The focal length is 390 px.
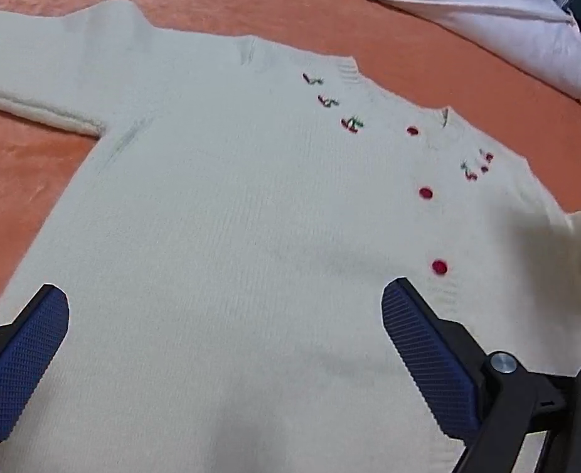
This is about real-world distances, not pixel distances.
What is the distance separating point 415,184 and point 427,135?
0.318 feet

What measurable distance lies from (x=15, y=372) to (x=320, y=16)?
60.8 centimetres

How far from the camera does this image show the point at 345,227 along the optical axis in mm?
271

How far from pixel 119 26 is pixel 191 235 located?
8.55 inches

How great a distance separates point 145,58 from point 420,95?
365 mm

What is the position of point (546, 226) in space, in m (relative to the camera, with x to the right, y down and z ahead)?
(0.314, 0.003, 0.398)

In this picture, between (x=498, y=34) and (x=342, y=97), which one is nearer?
(x=342, y=97)

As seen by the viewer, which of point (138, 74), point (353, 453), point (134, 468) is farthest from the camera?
point (138, 74)

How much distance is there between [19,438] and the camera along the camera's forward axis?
0.12 metres

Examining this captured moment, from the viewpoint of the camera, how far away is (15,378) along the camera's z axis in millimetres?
71

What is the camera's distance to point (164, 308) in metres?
0.19

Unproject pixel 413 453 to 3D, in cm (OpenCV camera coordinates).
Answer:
(7.5, 12.7, 19.2)

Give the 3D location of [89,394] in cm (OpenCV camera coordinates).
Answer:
(-8.6, 7.6, 14.9)

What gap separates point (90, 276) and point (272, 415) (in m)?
0.12

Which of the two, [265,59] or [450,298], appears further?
[265,59]

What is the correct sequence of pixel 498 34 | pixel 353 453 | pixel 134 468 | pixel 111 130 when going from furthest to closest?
pixel 498 34 → pixel 111 130 → pixel 353 453 → pixel 134 468

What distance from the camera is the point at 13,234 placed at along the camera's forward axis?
0.594ft

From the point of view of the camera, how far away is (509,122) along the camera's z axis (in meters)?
0.59

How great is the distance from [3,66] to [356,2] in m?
0.67

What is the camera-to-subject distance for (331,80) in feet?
1.28

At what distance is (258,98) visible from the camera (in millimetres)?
320

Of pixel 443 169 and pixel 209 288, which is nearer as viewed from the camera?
pixel 209 288

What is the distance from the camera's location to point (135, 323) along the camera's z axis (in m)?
0.18
